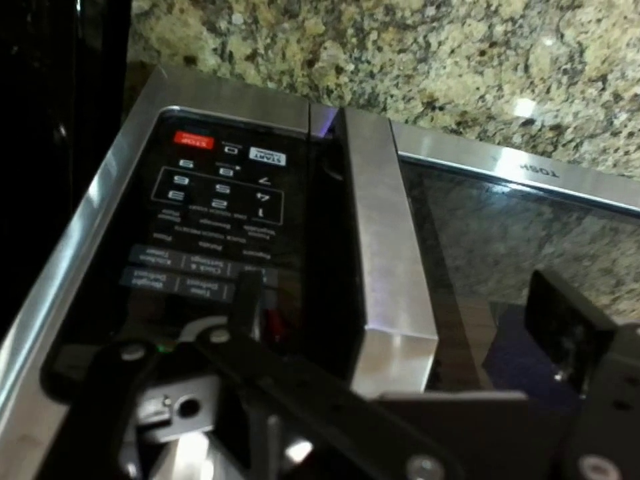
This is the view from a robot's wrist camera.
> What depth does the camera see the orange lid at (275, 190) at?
I can't spot any orange lid.
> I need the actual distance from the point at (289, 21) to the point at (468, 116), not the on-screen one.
Estimated: 5.8 inches.
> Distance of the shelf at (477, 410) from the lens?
I don't see a shelf.
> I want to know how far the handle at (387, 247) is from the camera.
It's roughly 7.2 inches from the lens.
